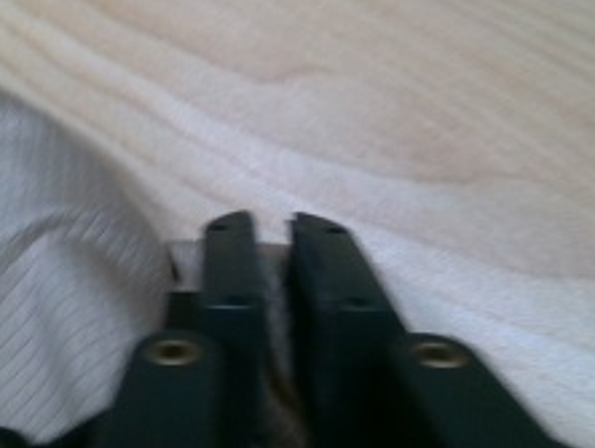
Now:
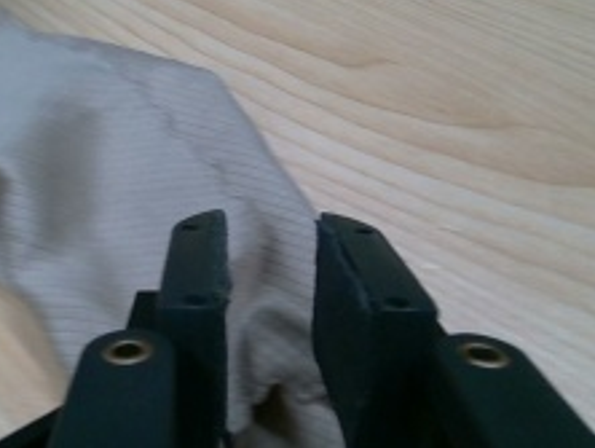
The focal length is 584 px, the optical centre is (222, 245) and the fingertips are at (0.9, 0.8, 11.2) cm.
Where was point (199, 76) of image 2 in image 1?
[41, 116]
